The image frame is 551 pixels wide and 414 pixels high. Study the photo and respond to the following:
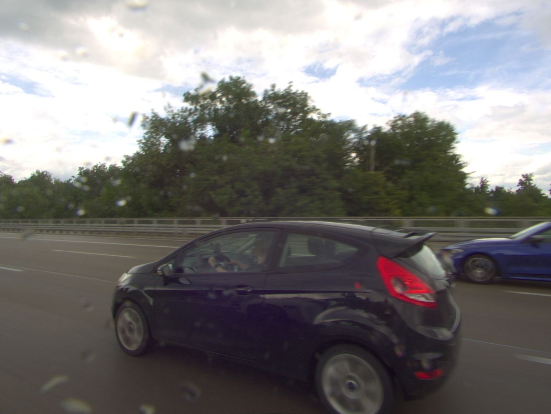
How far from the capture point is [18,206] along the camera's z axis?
55672 millimetres

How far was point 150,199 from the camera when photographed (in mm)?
31233

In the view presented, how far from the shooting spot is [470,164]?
120 feet

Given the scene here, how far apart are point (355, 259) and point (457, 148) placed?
1488 inches

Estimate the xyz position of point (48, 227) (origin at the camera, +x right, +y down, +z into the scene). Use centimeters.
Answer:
(-2313, 206, 3403)

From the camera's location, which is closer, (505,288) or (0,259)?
(505,288)

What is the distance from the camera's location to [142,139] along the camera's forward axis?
3921cm

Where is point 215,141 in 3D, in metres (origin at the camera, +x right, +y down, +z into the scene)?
(-5.98, -6.17, 33.60)

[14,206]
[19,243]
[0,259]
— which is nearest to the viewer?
[0,259]

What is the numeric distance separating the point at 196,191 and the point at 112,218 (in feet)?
40.6

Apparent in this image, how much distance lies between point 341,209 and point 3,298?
22.9 metres

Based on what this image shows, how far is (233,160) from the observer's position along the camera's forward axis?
93.6ft

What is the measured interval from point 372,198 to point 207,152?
14.7 meters

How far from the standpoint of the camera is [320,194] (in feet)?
77.3

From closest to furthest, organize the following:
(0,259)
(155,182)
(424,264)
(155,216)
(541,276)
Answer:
(424,264) < (541,276) < (0,259) < (155,216) < (155,182)

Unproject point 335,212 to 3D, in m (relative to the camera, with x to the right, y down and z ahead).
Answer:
(4.18, 0.34, 23.55)

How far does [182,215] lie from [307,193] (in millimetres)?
12343

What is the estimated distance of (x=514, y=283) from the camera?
7157 millimetres

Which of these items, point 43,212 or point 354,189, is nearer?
point 354,189

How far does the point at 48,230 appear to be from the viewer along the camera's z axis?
34590 mm

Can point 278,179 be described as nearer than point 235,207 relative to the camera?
Yes

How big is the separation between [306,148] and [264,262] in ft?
88.5

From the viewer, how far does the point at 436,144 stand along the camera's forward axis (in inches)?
1509
